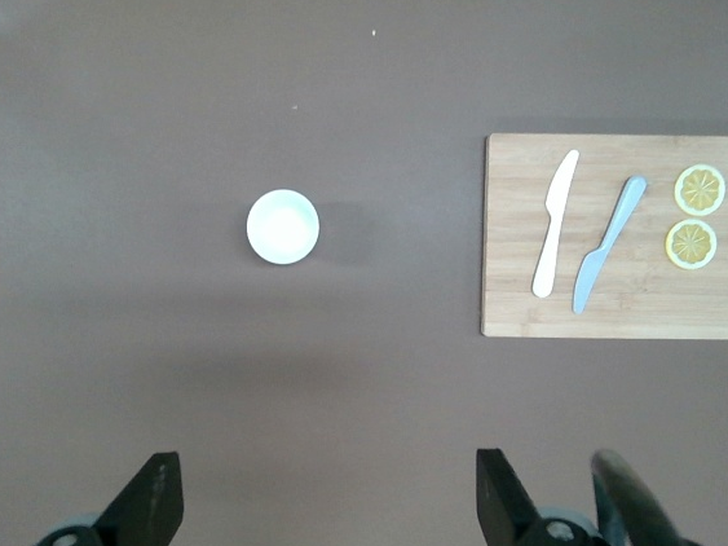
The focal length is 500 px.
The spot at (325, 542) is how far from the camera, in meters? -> 0.632 m
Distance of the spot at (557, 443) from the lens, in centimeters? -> 62.0 cm
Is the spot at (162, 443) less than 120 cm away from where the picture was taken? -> yes
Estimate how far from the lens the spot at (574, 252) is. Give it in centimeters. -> 59.5 cm
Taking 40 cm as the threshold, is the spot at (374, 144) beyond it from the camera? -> yes
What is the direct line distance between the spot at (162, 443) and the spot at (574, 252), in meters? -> 0.559 m
